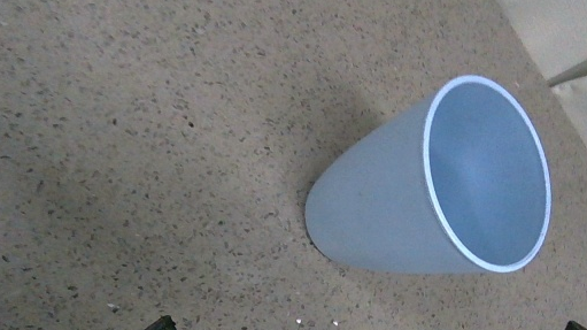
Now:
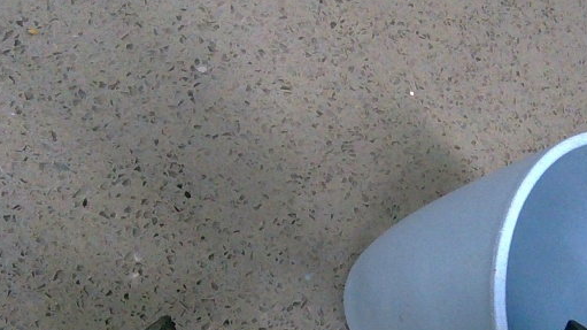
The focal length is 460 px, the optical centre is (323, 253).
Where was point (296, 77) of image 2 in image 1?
[269, 47]
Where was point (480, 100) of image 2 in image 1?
[398, 81]
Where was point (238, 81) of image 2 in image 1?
[226, 44]
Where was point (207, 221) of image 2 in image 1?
[206, 145]
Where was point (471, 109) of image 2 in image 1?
[391, 86]
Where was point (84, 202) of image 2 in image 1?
[115, 121]
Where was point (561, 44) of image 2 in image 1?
[453, 47]
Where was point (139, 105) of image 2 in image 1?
[154, 52]
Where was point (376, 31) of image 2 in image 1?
[324, 20]
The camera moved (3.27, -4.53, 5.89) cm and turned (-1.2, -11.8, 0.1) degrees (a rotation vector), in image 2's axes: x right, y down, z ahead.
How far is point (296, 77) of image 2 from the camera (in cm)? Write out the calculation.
In image 1: (269, 47)
Lens distortion: small
Without the rotation = (269, 47) rotated by (1.2, 11.8, -0.1) degrees = (364, 36)
Disparity in x = 364 - 296 = 68 px
Pixels from centre = 364 - 323 = 41 px
Depth = (focal length * move right - pixels from centre * move ahead) / disparity = (460 * 3.27 - 41 * 5.89) / 68 = (1504.2 - 241.49) / 68 = 1262.71 / 68 = 18.6 cm
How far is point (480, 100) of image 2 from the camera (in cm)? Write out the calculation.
In image 1: (398, 81)
Lens distortion: small
Without the rotation = (398, 81) rotated by (1.2, 11.8, -0.1) degrees = (501, 59)
Disparity in y = 59 - 100 = -41 px
Pixels from centre = 59 - 253 = -194 px
Depth = (focal length * move down - pixels from centre * move ahead) / disparity = (460 * (-4.53) - (-194) * 5.89) / (-41) = (-2083.8 - (-1142.66)) / (-41) = -941.14 / (-41) = 23.0 cm
